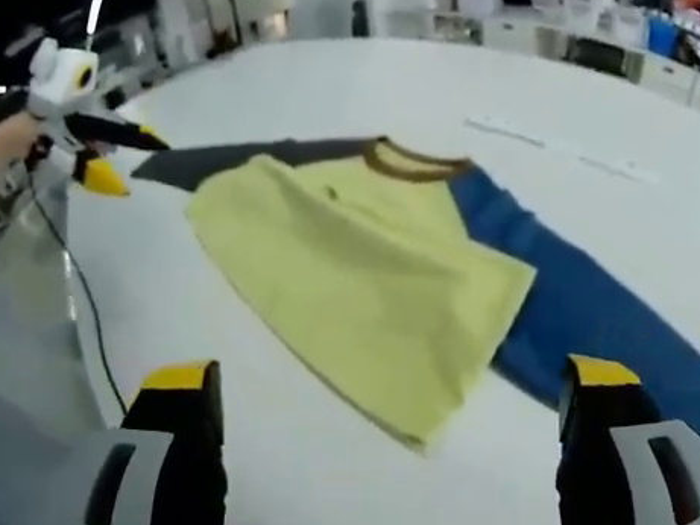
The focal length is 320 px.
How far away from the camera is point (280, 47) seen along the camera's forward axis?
126.0cm

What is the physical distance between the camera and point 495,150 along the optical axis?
0.363 meters

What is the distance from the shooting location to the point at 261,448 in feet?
0.585

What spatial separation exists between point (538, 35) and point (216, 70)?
6.777 feet

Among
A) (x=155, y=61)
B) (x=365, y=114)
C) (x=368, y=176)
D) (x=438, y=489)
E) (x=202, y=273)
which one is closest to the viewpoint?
(x=438, y=489)

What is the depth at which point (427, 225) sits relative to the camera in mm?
288

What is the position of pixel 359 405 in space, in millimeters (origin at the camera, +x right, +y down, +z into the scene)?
(4, 91, 191)

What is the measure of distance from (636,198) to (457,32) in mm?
3182

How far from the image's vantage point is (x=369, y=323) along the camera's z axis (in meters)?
0.230

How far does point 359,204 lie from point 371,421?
19.2 cm

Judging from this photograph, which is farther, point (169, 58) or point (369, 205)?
point (169, 58)

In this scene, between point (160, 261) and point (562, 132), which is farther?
point (562, 132)

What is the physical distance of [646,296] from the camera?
0.184 m

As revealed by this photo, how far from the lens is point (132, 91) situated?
12.764 feet

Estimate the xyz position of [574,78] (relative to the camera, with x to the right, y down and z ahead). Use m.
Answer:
(0.547, -0.446, 0.554)

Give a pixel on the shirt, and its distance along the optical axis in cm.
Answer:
(365,269), 26.7 cm

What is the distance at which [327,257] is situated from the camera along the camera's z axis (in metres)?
0.284

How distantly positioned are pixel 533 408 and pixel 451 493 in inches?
2.88
